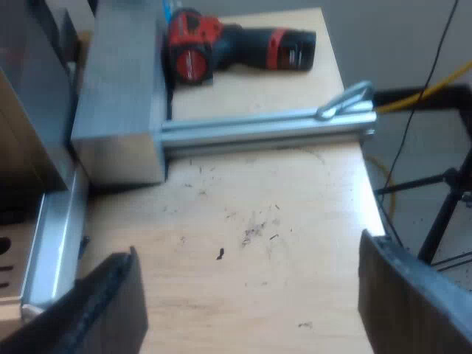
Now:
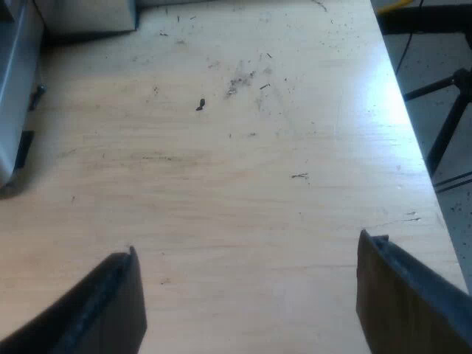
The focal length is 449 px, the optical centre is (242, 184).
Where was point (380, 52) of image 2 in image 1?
[370, 205]
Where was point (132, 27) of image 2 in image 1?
[162, 180]
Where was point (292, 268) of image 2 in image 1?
out of view
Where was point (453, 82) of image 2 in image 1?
[444, 180]
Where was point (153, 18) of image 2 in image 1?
[180, 169]
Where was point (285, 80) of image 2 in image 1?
[291, 230]
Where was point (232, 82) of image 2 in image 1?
[246, 232]
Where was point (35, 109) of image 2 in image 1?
[81, 257]
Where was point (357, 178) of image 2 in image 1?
[354, 327]
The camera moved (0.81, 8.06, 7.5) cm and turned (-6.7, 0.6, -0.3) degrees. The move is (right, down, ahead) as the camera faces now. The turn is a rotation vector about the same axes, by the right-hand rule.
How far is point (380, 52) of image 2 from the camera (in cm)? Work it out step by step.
In image 1: (370, 205)
Lens distortion: small
Corrected for the turn = (370, 205) rotated by (6.7, -0.6, 0.3) degrees = (365, 153)
Parallax in y = 153 − 52 = 101 px
Pixels from centre = 153 − 184 = -31 px
Depth = (focal length × move down − pixels from centre × move ahead) ÷ parallax = (449 × 8.06 − (-31) × 7.5) ÷ 101 = (3618.94 − (-232.5)) ÷ 101 = 3851.44 ÷ 101 = 38.1 cm
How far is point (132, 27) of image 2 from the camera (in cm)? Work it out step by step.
In image 1: (162, 180)
Lens distortion: small
Corrected for the turn = (162, 180) rotated by (6.7, -0.6, 0.3) degrees = (157, 127)
Parallax in y = 127 − 27 = 100 px
Pixels from centre = 127 − 184 = -57 px
Depth = (focal length × move down − pixels from centre × move ahead) ÷ parallax = (449 × 8.06 − (-57) × 7.5) ÷ 100 = (3618.94 − (-427.5)) ÷ 100 = 4046.44 ÷ 100 = 40.5 cm
